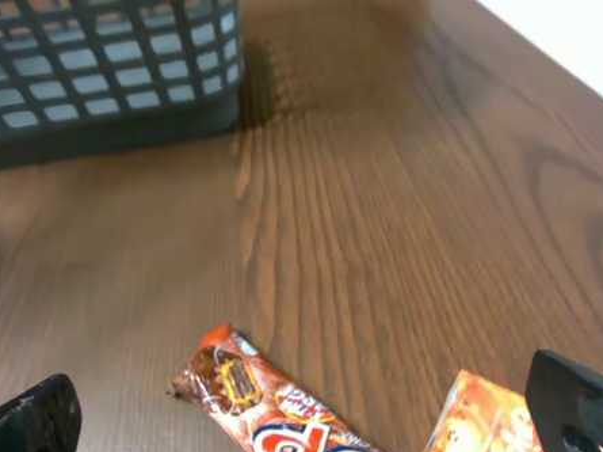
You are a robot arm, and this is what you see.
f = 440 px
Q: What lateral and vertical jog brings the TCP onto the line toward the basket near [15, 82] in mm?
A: 219 mm left / 43 mm up.
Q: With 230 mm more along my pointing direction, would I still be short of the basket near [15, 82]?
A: Yes.
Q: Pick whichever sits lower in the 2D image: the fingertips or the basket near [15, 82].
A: The fingertips.
